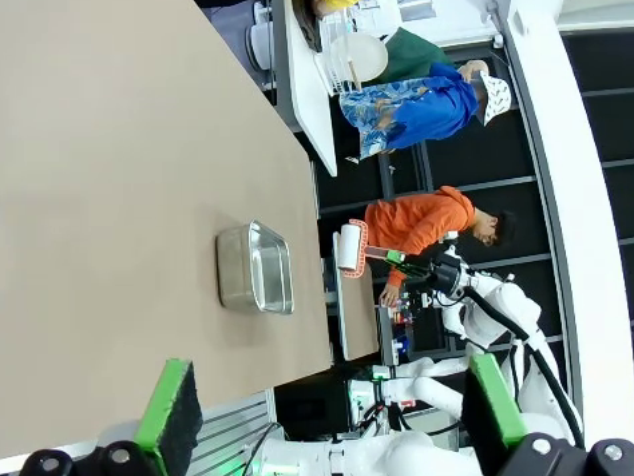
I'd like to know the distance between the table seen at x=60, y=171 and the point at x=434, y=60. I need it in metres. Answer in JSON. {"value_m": 2.63}
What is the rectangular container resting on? The container is on the beige table.
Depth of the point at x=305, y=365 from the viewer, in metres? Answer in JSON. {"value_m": 1.01}
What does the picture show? A sideways view from a gripper with green-and-black fingers shows a rectangular container on a beige table, with people and white robot arms in the background.
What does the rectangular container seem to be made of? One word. Metal
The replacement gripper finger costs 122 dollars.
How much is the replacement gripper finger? 122 dollars
